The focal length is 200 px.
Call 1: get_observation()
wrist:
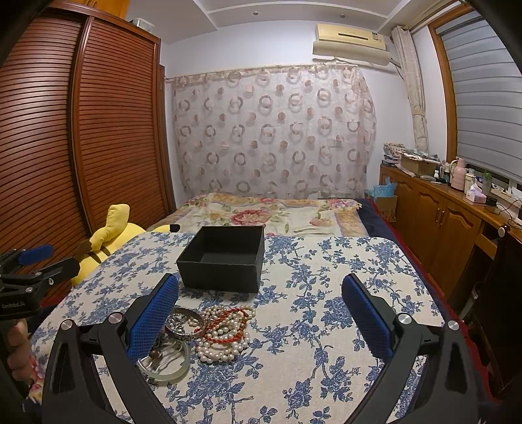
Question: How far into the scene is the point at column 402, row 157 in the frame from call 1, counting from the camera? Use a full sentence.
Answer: The point at column 402, row 157 in the frame from call 1 has a depth from the camera of 1.46 m.

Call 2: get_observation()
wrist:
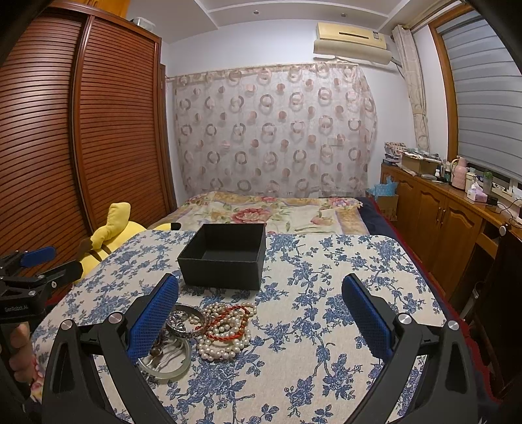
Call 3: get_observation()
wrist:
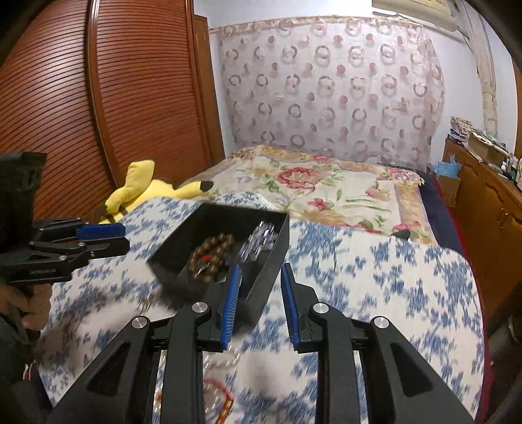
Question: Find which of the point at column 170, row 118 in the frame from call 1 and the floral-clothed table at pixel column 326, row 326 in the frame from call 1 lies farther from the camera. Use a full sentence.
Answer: Seen from the camera, of the point at column 170, row 118 in the frame from call 1 and the floral-clothed table at pixel column 326, row 326 in the frame from call 1 the further one is the point at column 170, row 118 in the frame from call 1.

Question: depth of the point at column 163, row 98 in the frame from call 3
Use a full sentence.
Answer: Measured from the camera, the point at column 163, row 98 in the frame from call 3 is 0.87 m away.

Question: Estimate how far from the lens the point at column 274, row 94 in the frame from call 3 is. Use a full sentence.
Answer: The distance from the camera to the point at column 274, row 94 in the frame from call 3 comes out to 1.76 m.

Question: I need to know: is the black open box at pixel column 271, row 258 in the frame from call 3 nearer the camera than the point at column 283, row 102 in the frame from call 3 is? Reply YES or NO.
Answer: YES

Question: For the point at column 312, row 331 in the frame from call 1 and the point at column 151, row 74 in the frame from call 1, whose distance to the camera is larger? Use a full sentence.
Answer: Of the point at column 312, row 331 in the frame from call 1 and the point at column 151, row 74 in the frame from call 1, the more remote from the camera is the point at column 151, row 74 in the frame from call 1.

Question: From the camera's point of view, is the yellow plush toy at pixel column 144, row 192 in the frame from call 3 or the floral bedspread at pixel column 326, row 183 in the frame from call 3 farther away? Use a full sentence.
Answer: Given the floral bedspread at pixel column 326, row 183 in the frame from call 3 and the yellow plush toy at pixel column 144, row 192 in the frame from call 3, the farther one from the lens is the floral bedspread.

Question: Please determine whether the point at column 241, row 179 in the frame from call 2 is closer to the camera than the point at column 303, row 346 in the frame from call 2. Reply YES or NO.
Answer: NO

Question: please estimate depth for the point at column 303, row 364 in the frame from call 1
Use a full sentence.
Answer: The depth of the point at column 303, row 364 in the frame from call 1 is 0.18 m.

